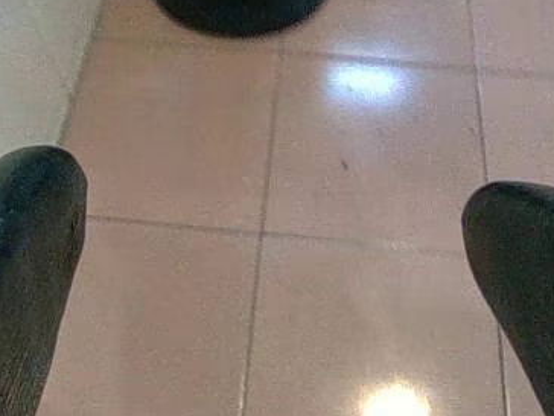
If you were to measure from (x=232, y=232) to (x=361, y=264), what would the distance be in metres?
0.167

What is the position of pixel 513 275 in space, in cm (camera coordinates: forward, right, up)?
(9.3, 3.4, -1.0)

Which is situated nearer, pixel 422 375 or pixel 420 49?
pixel 422 375

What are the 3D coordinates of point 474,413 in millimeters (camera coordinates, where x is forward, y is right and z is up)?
(725, 219, -228)

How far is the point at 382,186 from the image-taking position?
833 mm

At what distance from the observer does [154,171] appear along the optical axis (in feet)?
2.694

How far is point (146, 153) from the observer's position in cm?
82.9

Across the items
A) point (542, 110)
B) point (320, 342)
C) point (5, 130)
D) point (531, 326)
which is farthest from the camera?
point (542, 110)

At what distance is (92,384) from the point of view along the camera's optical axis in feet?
2.338

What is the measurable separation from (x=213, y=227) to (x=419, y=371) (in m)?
0.299

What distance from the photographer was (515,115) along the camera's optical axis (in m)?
0.880

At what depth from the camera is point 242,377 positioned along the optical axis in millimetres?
727

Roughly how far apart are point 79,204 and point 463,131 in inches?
32.65

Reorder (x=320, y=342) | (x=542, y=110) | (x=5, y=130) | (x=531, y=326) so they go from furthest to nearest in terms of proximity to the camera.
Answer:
(x=542, y=110)
(x=320, y=342)
(x=5, y=130)
(x=531, y=326)

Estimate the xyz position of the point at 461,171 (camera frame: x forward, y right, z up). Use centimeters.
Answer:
(84.7, 24.8, 5.0)

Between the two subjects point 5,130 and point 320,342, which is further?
point 320,342

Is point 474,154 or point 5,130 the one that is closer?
point 5,130

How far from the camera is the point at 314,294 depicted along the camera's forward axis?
2.534 feet

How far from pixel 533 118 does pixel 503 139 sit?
0.059 m

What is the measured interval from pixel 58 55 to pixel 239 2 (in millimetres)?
288

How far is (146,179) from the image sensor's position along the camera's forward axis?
0.817 m

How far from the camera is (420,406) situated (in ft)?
2.384

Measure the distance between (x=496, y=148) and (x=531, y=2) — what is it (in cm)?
27.2
